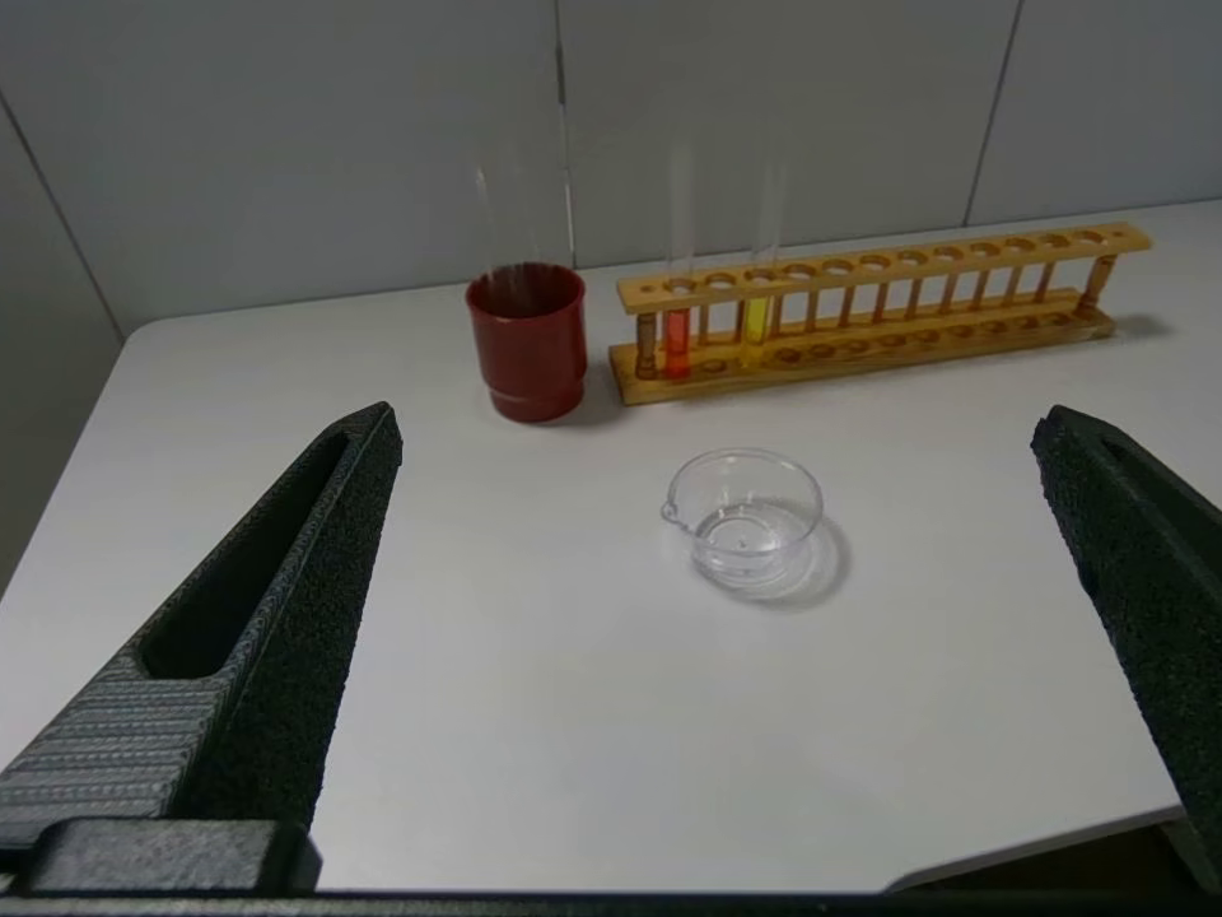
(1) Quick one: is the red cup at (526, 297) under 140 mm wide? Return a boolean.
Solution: true
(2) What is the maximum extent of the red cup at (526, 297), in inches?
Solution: 4.4 in
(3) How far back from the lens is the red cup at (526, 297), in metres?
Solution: 0.592 m
